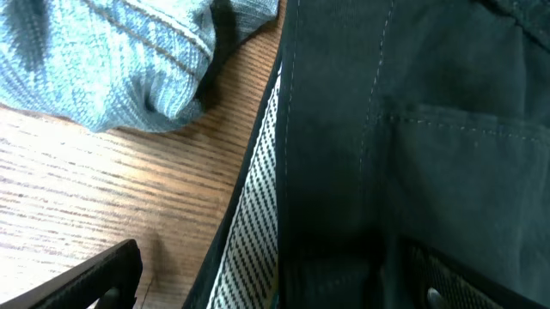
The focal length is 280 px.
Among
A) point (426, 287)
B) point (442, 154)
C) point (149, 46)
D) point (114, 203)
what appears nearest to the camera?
point (149, 46)

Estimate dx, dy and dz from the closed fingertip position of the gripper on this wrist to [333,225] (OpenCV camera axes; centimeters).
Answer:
(2.5, -0.4, 2.1)

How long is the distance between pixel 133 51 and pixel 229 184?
6.8 cm

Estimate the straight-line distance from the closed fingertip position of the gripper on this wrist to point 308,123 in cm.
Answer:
5.2

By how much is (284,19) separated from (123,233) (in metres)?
0.11

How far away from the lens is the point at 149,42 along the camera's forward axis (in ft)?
0.21

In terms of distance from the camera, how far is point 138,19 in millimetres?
63

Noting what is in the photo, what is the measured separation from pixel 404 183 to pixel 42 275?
0.15m

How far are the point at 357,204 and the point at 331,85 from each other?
0.05 m

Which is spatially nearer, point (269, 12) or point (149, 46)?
point (149, 46)

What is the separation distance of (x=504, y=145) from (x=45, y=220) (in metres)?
0.21

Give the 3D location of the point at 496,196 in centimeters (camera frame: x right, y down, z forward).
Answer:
(11.5, 2.1, 14.4)

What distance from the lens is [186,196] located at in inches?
4.46

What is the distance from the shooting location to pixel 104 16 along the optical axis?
6.0 cm

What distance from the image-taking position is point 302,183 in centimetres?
11.2

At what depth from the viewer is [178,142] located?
0.11 m

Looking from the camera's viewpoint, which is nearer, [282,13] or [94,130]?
[94,130]

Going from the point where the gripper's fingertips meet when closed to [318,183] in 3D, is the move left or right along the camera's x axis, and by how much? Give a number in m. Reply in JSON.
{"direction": "right", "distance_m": 0.019}

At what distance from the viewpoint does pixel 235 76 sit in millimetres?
117

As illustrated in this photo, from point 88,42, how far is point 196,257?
0.286ft

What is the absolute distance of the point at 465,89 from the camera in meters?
0.14

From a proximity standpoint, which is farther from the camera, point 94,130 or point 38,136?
point 38,136

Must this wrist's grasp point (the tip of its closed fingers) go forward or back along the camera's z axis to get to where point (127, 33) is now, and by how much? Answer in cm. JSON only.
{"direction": "back", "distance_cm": 3.4}

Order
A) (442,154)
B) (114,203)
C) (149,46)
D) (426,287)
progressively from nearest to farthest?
1. (149,46)
2. (426,287)
3. (114,203)
4. (442,154)

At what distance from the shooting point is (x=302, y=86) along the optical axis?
0.368 feet

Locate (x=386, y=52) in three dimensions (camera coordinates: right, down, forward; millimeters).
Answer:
(51, -47, 127)

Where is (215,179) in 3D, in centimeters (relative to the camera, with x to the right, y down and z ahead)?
(-2.5, 1.0, 11.6)
